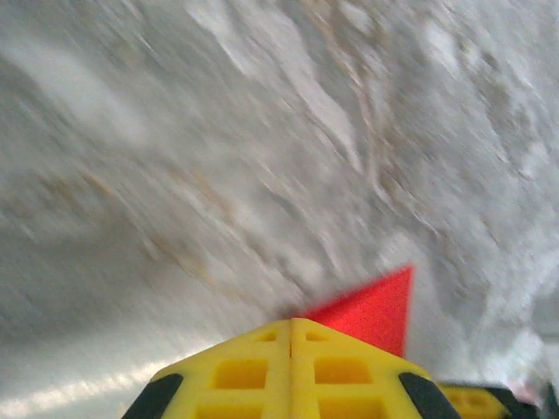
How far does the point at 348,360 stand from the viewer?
0.070 metres

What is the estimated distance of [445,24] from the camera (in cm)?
16.1

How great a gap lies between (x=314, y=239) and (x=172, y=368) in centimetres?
8.1

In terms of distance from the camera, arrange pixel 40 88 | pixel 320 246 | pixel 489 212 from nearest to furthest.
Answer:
pixel 40 88, pixel 320 246, pixel 489 212

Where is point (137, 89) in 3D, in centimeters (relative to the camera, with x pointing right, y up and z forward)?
(-3.7, 3.0, 8.6)

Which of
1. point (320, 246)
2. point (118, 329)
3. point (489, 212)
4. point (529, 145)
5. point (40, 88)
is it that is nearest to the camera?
point (40, 88)

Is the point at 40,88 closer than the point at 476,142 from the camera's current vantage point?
Yes

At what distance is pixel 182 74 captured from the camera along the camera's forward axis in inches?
3.63

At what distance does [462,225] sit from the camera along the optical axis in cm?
21.7

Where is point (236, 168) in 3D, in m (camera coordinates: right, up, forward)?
(-0.015, 0.013, 0.108)

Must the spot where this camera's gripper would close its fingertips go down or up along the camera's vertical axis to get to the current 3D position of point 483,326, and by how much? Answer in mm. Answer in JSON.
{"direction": "down", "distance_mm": 62}

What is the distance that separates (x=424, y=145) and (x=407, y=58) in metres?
0.043

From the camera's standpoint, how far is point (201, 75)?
95 mm

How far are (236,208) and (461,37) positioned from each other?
149 millimetres

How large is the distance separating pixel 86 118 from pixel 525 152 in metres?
0.292

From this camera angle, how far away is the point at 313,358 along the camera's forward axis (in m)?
0.069

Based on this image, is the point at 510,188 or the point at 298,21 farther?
the point at 510,188

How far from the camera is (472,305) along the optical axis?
25.7 cm

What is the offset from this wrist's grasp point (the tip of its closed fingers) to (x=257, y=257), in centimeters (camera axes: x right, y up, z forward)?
(-1.1, 1.8, 2.8)

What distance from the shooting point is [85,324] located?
0.090m

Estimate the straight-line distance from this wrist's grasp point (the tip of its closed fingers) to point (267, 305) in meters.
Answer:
0.036

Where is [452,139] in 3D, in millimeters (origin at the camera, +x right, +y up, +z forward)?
(93, 39, 187)

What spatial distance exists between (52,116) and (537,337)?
0.514m

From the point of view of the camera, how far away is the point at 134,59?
0.084 m

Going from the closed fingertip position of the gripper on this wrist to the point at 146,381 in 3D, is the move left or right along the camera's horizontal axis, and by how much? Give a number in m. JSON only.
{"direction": "left", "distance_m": 0.043}

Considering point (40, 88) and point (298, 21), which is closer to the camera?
point (40, 88)
